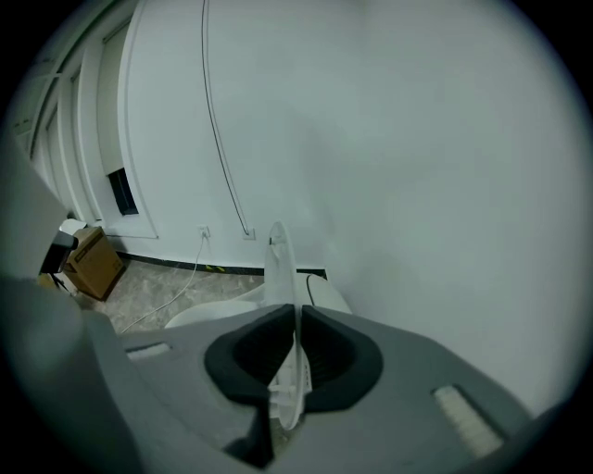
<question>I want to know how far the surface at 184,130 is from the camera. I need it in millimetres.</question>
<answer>553 millimetres</answer>
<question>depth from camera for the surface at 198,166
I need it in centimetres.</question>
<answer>68.0 centimetres</answer>
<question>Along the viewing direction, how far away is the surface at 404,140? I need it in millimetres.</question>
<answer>310 millimetres</answer>
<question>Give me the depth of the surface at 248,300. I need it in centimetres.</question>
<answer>49.2 centimetres</answer>
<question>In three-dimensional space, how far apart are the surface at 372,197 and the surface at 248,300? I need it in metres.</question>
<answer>0.631 metres</answer>
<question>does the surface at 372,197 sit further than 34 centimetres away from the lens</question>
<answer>yep</answer>
